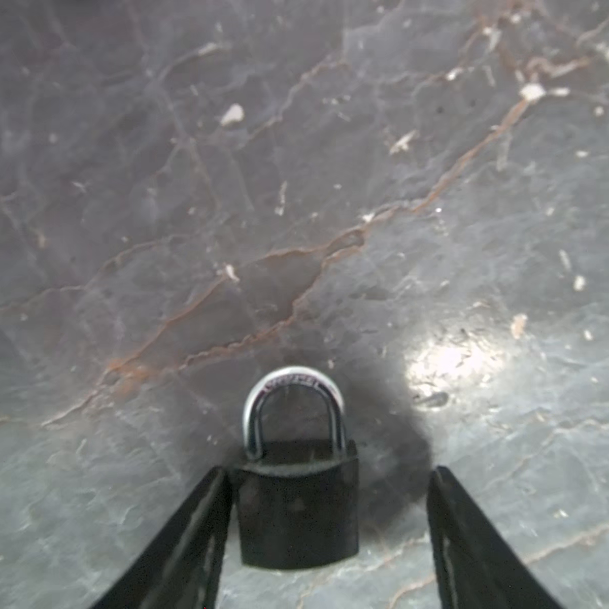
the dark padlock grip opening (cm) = 3
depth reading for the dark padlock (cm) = 8
